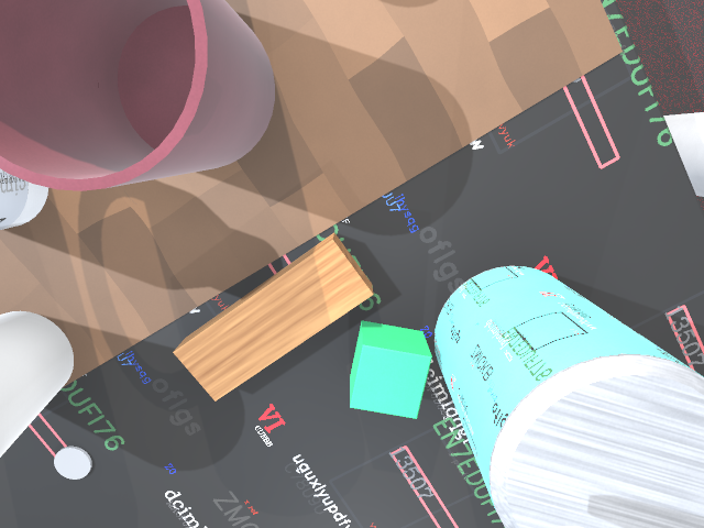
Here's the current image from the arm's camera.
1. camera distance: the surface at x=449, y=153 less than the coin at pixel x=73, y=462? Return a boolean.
true
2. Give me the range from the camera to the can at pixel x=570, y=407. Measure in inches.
5.3 inches
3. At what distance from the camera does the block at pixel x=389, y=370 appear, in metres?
0.218 metres
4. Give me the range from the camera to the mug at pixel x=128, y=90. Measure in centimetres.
21.5 centimetres
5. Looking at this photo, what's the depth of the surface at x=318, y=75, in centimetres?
21.7 centimetres
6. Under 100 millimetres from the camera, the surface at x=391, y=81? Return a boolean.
false
